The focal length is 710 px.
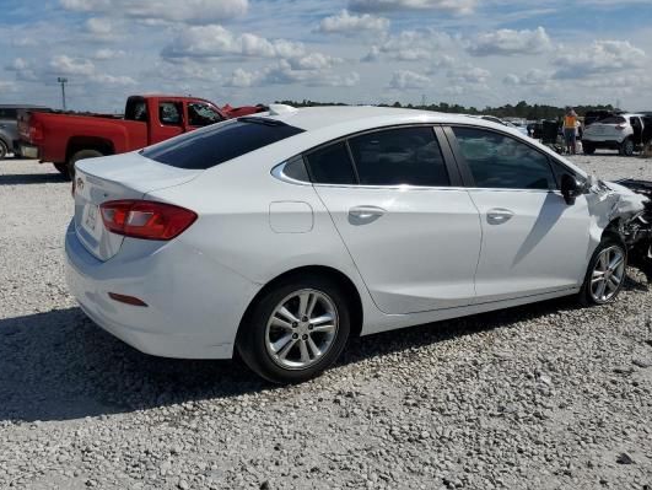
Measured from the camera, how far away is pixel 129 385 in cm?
419

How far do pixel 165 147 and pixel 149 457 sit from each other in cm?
218

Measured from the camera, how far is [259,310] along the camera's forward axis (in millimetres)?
3912

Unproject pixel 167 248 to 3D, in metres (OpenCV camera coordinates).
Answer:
(-0.81, 0.02, 3.68)

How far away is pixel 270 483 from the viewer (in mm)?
3172

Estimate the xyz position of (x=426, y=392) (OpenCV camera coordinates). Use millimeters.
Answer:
(594, 869, 4177)

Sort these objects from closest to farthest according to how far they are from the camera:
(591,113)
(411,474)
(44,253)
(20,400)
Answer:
1. (411,474)
2. (20,400)
3. (44,253)
4. (591,113)

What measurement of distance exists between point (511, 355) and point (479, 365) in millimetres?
313

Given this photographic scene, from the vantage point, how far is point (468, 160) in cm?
485

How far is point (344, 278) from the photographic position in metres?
4.20

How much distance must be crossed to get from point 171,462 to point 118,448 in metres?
0.30

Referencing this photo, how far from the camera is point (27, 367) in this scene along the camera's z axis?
4.43 m

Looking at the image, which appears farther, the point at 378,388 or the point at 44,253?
the point at 44,253

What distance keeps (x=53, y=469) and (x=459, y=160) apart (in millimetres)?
3094

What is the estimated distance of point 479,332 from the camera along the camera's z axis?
17.1 feet

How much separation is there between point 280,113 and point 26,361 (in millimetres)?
2326

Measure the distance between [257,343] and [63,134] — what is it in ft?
38.7

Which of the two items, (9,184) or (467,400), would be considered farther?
(9,184)

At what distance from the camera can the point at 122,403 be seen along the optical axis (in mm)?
3973

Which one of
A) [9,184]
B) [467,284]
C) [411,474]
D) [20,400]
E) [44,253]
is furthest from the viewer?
[9,184]

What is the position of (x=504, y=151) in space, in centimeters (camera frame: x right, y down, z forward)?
(128, -67, 508)

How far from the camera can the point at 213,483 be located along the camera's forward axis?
10.4ft

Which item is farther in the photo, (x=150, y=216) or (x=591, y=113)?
(x=591, y=113)
